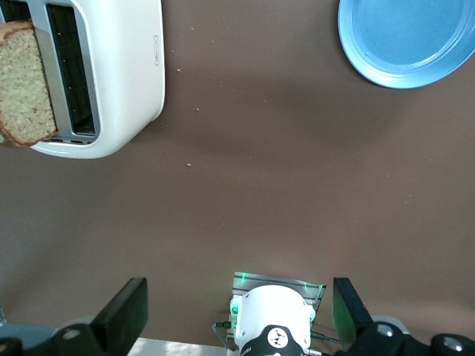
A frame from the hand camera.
<question>Which is in closer range of the fingertips, the blue plate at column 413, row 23 or the toaster?</question>
<answer>The toaster.</answer>
<question>how far the slice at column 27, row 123 from gripper fingers</question>
<answer>Around 10.8 in.</answer>
